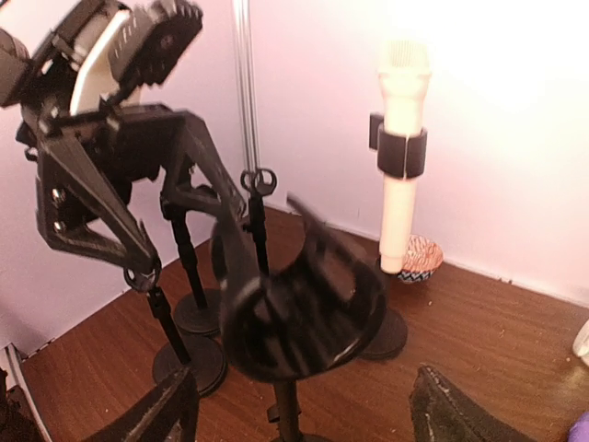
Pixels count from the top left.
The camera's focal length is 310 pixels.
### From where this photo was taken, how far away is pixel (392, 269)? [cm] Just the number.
32.1

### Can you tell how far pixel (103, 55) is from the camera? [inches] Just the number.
5.2

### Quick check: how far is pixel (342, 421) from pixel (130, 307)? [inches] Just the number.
16.5

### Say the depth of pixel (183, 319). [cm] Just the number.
46.8

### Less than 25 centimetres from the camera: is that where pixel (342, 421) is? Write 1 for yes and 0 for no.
0

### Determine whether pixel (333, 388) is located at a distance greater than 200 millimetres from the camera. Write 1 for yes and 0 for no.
1

